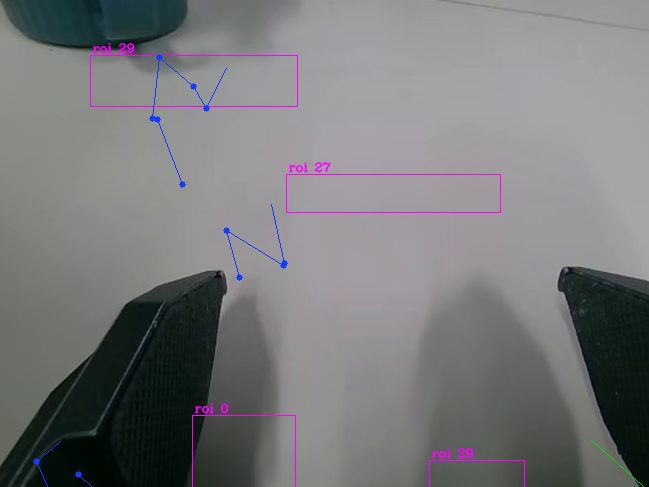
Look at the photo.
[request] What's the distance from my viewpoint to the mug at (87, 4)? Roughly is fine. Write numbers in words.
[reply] eighteen centimetres
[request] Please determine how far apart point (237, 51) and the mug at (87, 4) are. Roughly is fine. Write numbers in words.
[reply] five centimetres
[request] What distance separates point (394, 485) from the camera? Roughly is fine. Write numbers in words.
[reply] nine centimetres
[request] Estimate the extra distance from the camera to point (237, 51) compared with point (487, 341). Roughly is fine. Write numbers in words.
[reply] nine centimetres
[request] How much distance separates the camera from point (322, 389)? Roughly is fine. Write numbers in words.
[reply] ten centimetres
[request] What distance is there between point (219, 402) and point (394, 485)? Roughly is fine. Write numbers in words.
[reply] four centimetres
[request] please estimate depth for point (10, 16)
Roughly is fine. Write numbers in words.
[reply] nineteen centimetres
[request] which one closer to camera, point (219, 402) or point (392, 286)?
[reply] point (219, 402)
